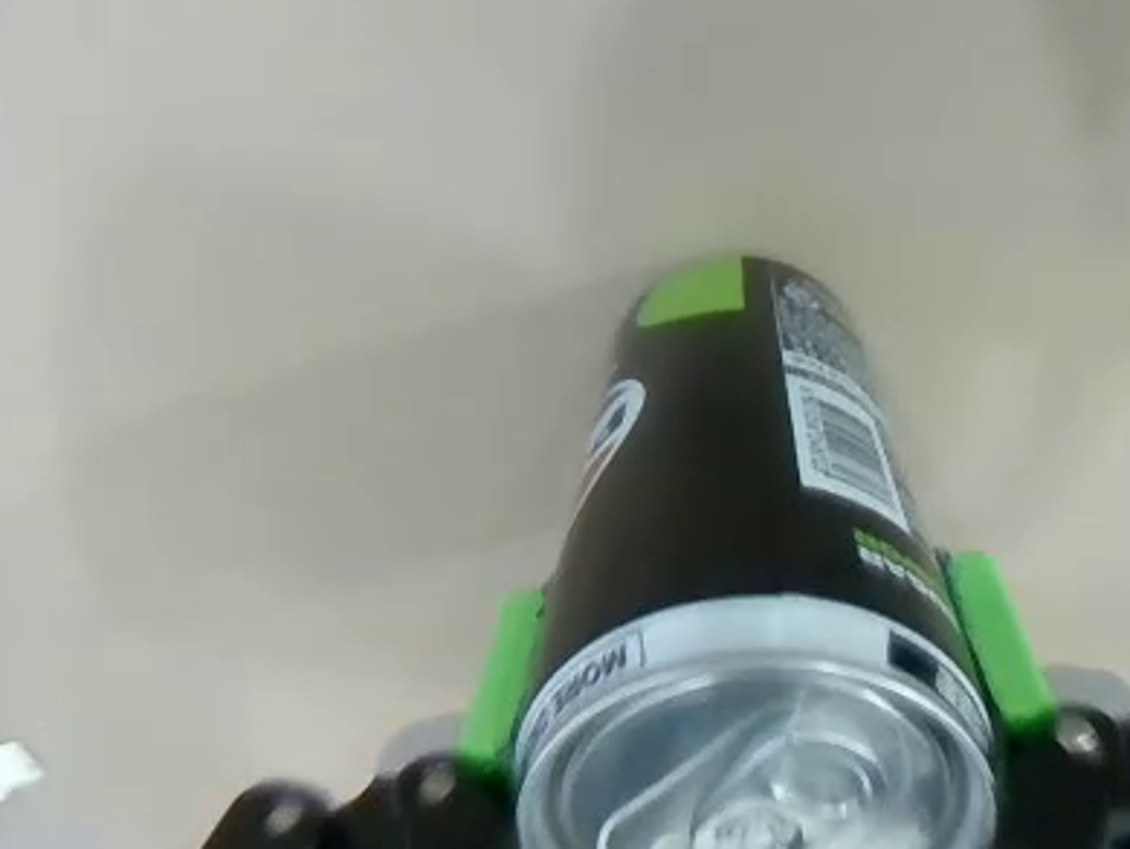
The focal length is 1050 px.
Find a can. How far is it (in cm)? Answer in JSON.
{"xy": [754, 734], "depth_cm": 10.4}
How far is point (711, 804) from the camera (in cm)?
10.5
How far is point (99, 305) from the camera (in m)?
0.22
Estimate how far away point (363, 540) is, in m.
0.25
